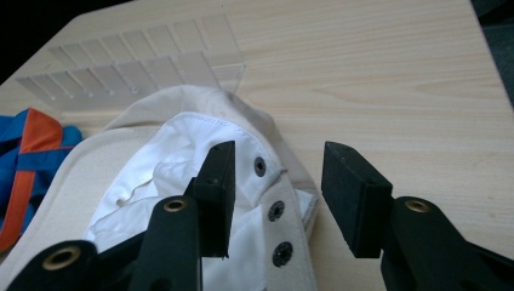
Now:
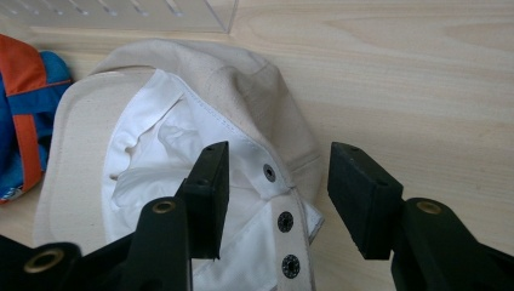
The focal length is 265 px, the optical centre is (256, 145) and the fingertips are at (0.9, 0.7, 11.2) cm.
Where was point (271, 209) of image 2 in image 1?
[261, 208]
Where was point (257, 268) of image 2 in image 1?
[243, 268]
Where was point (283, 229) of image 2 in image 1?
[273, 219]
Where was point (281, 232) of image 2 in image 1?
[272, 222]
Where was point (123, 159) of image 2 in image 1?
[112, 213]
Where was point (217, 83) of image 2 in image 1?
[214, 96]
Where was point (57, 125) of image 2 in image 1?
[56, 181]
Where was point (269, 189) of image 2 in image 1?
[260, 186]
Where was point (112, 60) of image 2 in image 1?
[124, 116]
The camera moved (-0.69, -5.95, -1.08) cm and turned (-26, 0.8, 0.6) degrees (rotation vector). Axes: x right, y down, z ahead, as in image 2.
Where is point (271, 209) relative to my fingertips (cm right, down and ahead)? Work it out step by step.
Same point in image 1: (261, 208)
Lens distortion: small
With the camera's turn undone = (261, 208) rotated by (26, -0.8, -0.6) degrees = (257, 86)
Shift in y = 86 − 209 = -123 px
Pixels from centre = 86 − 145 = -59 px
Depth = (focal length × move down − pixels from centre × move ahead) ÷ shift = (265 × (-5.95) − (-59) × (-1.08)) ÷ (-123) = (-1576.75 − 63.72) ÷ (-123) = -1640.47 ÷ (-123) = 13.3 cm
Right of the camera = (x − centre x) × depth ÷ focal length = (271 − 256) × 13.3 ÷ 265 = 0.8 cm
Down from the camera = (y − centre y) × depth ÷ focal length = (209 − 145) × 13.3 ÷ 265 = 3.2 cm
Offset = (right, down, depth) − fingertips = (0.8, 3.2, 13.3) − (0.9, 0.7, 11.2) = (-0.1, 2.5, 2.1) cm
Between the fingers? no
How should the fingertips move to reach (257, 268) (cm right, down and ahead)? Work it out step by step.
Same point in image 1: (243, 268)
Lens distortion: small
With the camera's turn undone = (243, 268) rotated by (26, -0.8, -0.6) degrees = (241, 140)
Shift in y = 140 − 268 = -128 px
Pixels from centre = 140 − 145 = -5 px
Depth = (focal length × move down − pixels from centre × move ahead) ÷ shift = (265 × (-5.95) − (-5) × (-1.08)) ÷ (-128) = (-1576.75 − 5.4) ÷ (-128) = -1582.15 ÷ (-128) = 12.4 cm
Right of the camera = (x − centre x) × depth ÷ focal length = (257 − 256) × 12.4 ÷ 265 = 0.0 cm
Down from the camera = (y − centre y) × depth ÷ focal length = (268 − 145) × 12.4 ÷ 265 = 5.8 cm
Offset = (right, down, depth) − fingertips = (0.0, 5.8, 12.4) − (0.9, 0.7, 11.2) = (-0.9, 5.1, 1.2) cm
Between the fingers? no
